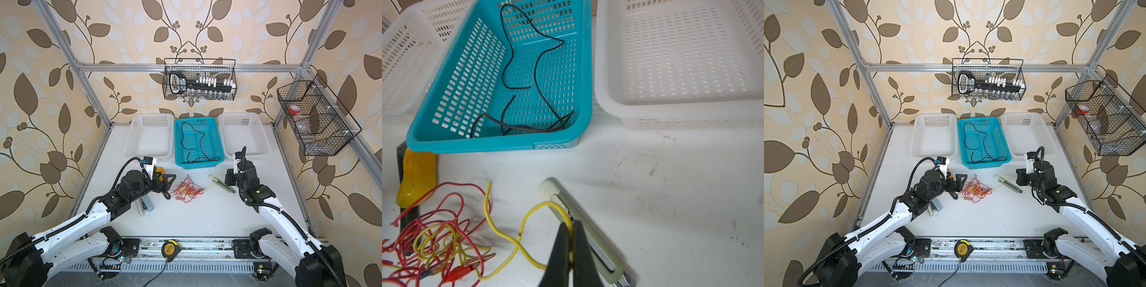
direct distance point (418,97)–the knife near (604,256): 35.6 cm
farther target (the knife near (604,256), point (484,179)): Point (484,179)
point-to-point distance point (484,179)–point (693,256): 31.9 cm
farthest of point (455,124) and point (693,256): Point (455,124)
